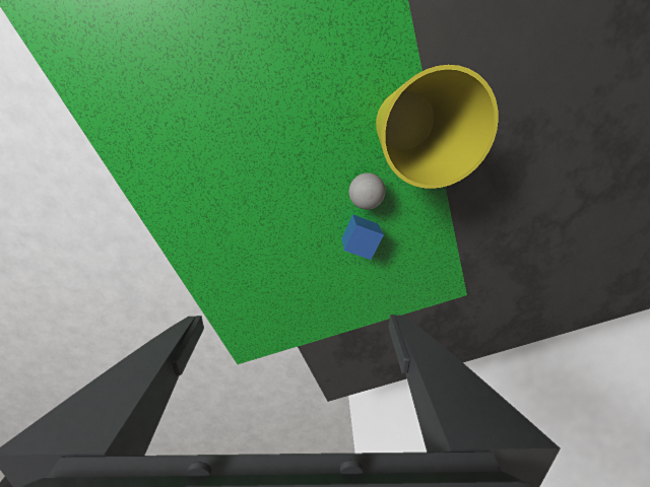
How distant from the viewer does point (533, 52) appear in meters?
0.312

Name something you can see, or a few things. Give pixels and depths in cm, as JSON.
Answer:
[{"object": "block", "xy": [362, 236], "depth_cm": 35.4}, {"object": "ball", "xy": [367, 191], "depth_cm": 32.7}, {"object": "cup", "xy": [438, 126], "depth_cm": 32.4}]

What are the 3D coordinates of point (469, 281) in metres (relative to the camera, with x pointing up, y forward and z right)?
(-0.052, 0.426, 0.196)

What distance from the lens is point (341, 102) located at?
0.326 meters

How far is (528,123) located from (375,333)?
1.060 feet

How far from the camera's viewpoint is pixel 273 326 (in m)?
0.447

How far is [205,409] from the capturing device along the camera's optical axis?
1.769 meters

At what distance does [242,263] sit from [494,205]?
0.320 m

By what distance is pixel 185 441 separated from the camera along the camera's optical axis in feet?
6.178

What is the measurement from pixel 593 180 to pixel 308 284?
0.367 meters

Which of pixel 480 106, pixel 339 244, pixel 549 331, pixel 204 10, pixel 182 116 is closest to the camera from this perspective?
pixel 480 106

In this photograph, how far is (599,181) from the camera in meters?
0.371

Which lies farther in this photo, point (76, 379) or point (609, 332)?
point (76, 379)

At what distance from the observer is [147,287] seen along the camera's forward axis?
1417mm

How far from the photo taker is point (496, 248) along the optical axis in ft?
1.330

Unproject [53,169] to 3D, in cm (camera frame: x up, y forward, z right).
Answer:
(27.8, 118.5, -102.5)

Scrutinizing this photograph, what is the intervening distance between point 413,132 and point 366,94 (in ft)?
0.211

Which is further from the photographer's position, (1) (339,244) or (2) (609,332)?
(2) (609,332)
